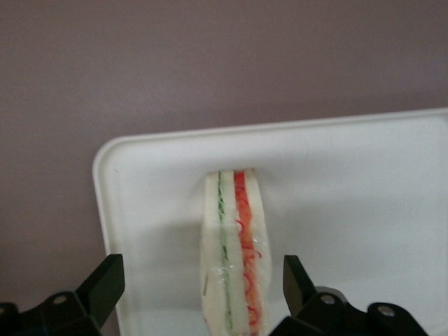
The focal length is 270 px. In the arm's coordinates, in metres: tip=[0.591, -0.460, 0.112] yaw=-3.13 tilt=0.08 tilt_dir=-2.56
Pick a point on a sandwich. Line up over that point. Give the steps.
Sandwich: pixel (235, 245)
Where the gripper would land: (205, 221)
Offset right in the picture ~ 0.024 m
Offset up in the picture ~ -0.015 m
Picture right, in the arm's axes = (cos(yaw), sin(yaw)) = (cos(-3.13), sin(-3.13)) = (-1.000, -0.012)
Picture up, in the arm's axes = (-sin(yaw), cos(yaw)) = (0.012, -1.000)
Move = offset right * picture right + offset up * picture up = 0.024 * (-1.000, -0.012) + (-0.015) * (0.012, -1.000) = (-0.024, 0.015) m
New position = tip + move = (0.591, -0.460) + (-0.024, 0.015) = (0.567, -0.445) m
Length of the move = sqrt((-0.024)**2 + 0.015**2) = 0.028 m
Lined up before the move (within 0.02 m)? 0.028 >= 0.02, so no
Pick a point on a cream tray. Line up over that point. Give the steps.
Cream tray: pixel (350, 183)
Where the gripper would land: (205, 221)
Offset right in the picture ~ 0.151 m
Offset up in the picture ~ 0.024 m
Picture right, in the arm's axes = (cos(yaw), sin(yaw)) = (cos(-3.13), sin(-3.13)) = (-1.000, -0.012)
Picture up, in the arm's axes = (-sin(yaw), cos(yaw)) = (0.012, -1.000)
Move = offset right * picture right + offset up * picture up = 0.151 * (-1.000, -0.012) + 0.024 * (0.012, -1.000) = (-0.151, -0.026) m
New position = tip + move = (0.591, -0.460) + (-0.151, -0.026) = (0.440, -0.486) m
Length of the move = sqrt((-0.151)**2 + (-0.026)**2) = 0.153 m
Lined up before the move (within 0.02 m)? 0.153 >= 0.02, so no
